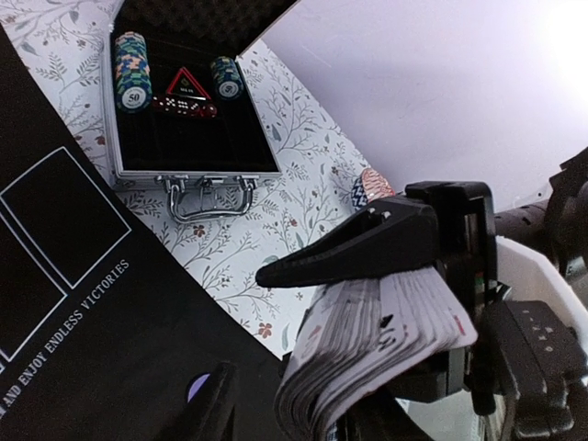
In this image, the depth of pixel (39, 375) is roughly 5.9 inches.
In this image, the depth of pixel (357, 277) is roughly 4.6 inches.
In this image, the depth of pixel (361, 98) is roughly 25.4 inches.
